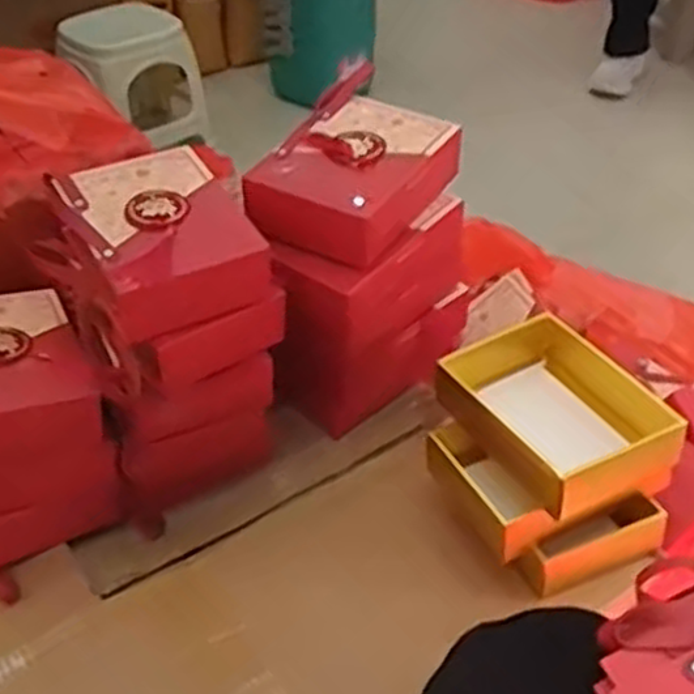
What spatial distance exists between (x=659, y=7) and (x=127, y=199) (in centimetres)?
184.2

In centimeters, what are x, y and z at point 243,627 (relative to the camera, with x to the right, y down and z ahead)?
(-8.9, 24.1, 78.3)

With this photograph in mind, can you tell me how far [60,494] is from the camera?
799 millimetres

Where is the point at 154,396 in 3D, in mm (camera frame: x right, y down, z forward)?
(-162, 42, 775)

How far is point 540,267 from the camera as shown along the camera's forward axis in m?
1.273

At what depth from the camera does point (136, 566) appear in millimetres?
840

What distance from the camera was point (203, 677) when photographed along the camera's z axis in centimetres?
76.0

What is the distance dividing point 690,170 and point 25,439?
1729mm

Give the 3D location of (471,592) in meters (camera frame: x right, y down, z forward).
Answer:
(0.109, 0.215, 0.806)

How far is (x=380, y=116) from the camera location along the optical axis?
87.7 centimetres

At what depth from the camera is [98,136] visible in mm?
918

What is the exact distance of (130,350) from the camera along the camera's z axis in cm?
74.9

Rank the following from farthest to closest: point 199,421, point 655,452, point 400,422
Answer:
point 400,422, point 199,421, point 655,452

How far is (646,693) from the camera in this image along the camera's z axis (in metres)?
0.489

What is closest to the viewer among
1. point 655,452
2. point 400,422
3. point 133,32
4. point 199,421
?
point 655,452

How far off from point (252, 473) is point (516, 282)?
38.5cm

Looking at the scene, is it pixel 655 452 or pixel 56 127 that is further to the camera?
pixel 56 127

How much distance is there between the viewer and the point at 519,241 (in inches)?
48.99

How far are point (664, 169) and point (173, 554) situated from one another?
1639 mm

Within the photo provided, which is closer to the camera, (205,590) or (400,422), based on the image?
(205,590)

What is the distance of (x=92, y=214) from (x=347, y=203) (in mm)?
215

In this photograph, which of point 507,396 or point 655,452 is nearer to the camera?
point 655,452

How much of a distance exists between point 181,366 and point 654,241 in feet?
4.713
